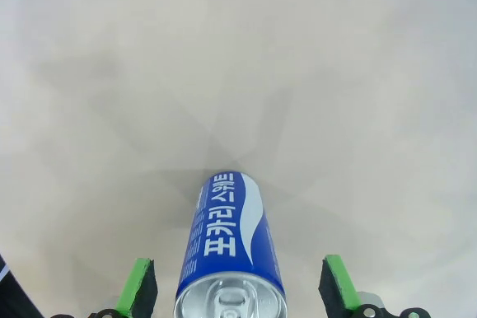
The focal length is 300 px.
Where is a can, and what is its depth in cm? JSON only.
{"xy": [231, 302], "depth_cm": 12.6}
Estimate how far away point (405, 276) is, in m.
0.275
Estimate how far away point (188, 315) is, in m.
0.130
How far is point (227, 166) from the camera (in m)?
0.234
